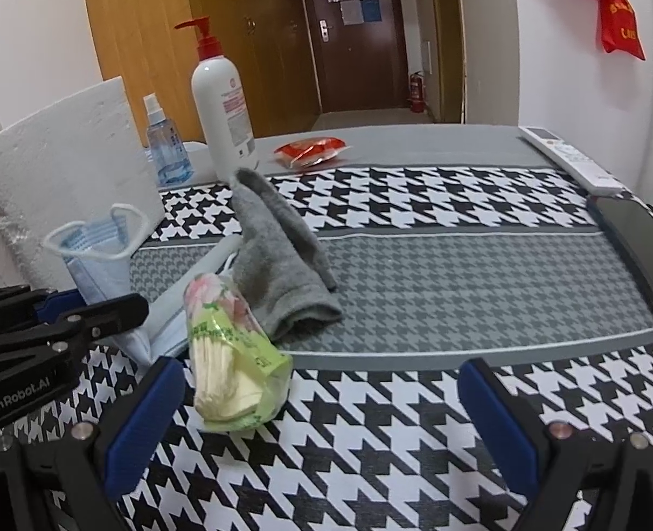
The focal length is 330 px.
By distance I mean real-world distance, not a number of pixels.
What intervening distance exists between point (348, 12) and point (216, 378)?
3869 mm

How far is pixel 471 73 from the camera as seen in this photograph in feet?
4.908

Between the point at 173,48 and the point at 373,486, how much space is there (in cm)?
159.7

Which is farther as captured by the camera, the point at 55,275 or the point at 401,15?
the point at 401,15

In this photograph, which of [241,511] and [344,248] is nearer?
[241,511]

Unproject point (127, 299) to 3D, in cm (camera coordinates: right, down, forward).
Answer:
(-10.3, 1.8, 14.8)

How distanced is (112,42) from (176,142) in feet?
4.578

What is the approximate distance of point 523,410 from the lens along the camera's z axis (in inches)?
2.85

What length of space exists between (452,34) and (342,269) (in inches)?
105.34

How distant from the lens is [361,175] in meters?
0.328

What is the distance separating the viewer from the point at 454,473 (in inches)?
4.25

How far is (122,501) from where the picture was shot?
0.105 m

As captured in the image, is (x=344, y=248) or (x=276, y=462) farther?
(x=344, y=248)

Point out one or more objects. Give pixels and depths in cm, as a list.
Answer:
- tissue pack [233,356]: 12.9 cm
- blue mask [96,253]: 13.9 cm
- tablecloth [374,464]: 11.8 cm

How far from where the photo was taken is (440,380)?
144 mm

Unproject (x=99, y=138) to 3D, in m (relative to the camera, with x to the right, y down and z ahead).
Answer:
(-0.193, -0.109, 0.218)

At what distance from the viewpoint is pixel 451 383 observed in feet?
0.464

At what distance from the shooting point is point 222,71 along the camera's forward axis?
0.976 feet
